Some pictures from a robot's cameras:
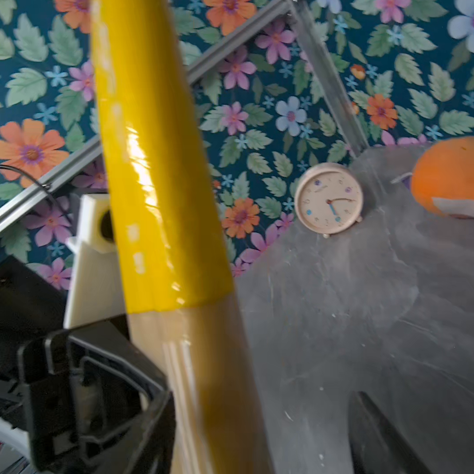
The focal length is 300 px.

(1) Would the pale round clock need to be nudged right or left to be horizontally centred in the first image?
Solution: left
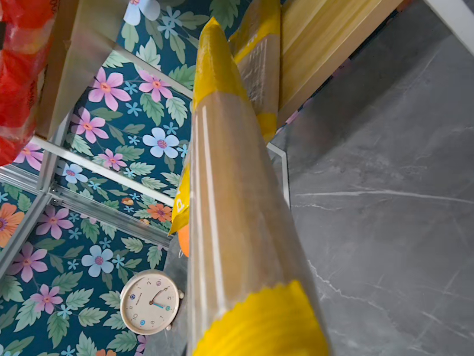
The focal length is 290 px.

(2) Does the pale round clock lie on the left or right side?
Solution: left
